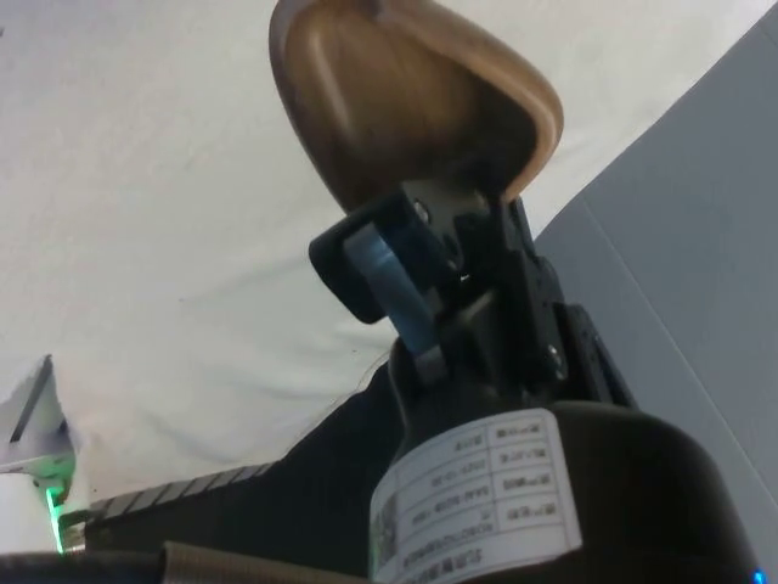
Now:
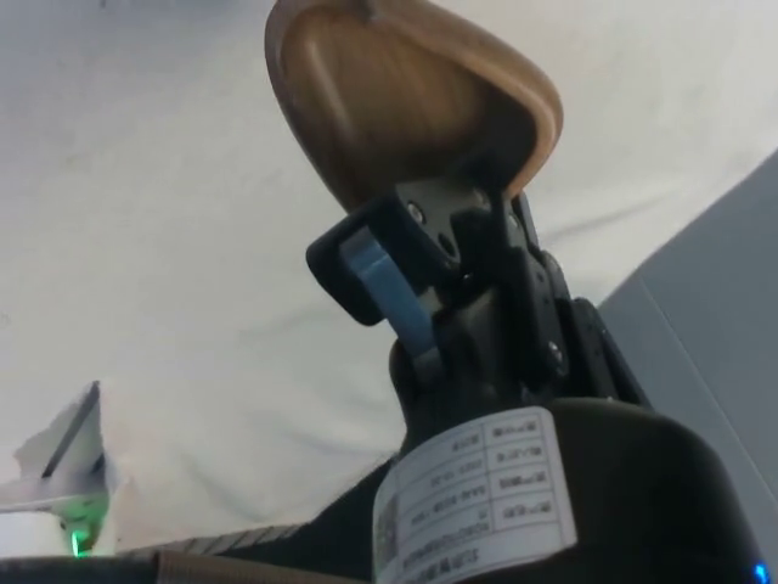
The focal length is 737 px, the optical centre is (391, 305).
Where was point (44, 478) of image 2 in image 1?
[13, 443]
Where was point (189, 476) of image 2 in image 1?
[153, 430]
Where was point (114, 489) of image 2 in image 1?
[79, 449]
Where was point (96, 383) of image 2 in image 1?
[49, 357]
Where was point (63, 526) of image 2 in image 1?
[37, 484]
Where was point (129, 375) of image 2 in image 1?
[79, 347]
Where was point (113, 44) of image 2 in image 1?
[15, 65]
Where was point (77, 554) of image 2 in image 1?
[53, 509]
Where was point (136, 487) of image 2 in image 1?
[104, 443]
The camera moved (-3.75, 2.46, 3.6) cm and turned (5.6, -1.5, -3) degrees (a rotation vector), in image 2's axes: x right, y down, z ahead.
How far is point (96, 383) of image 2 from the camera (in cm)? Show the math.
Match in image 1: (49, 357)
Lens distortion: small
With the camera's turn undone = (49, 357) rotated by (-5.6, 1.5, 3) degrees = (65, 411)
Disparity in x = 65 - 96 = -31 px
Pixels from centre = 65 - 391 = -326 px
Depth = (focal length * move right - pixels from centre * move ahead) / disparity = (737 * (-3.75) - (-326) * 3.6) / (-31) = (-2763.75 - (-1173.6)) / (-31) = -1590.15 / (-31) = 51.3 cm
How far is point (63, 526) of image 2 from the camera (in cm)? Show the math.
Match in image 1: (37, 484)
Lens distortion: small
With the camera's turn undone = (37, 484) rotated by (-5.6, 1.5, 3) degrees = (40, 541)
Disparity in x = 40 - 63 = -23 px
Pixels from centre = 40 - 391 = -351 px
Depth = (focal length * move right - pixels from centre * move ahead) / disparity = (737 * (-3.75) - (-351) * 3.6) / (-23) = (-2763.75 - (-1263.6)) / (-23) = -1500.15 / (-23) = 65.2 cm
